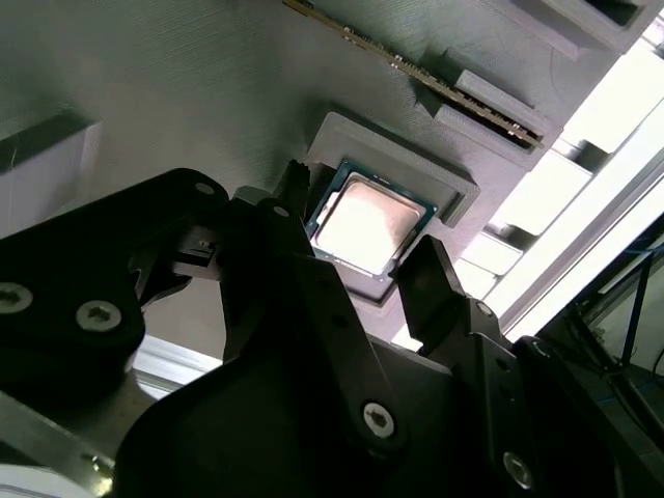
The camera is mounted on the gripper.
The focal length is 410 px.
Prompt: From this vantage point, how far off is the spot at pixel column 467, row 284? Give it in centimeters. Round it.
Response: Roughly 18 cm from the viewpoint.

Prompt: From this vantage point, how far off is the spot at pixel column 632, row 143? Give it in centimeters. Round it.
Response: Roughly 15 cm from the viewpoint.

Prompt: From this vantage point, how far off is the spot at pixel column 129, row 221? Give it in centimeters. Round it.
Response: Roughly 9 cm from the viewpoint.

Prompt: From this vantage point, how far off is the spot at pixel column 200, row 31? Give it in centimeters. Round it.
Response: Roughly 12 cm from the viewpoint.

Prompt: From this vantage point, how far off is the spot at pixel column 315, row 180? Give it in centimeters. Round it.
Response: Roughly 15 cm from the viewpoint.

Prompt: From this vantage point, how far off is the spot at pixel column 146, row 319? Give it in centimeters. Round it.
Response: Roughly 19 cm from the viewpoint.

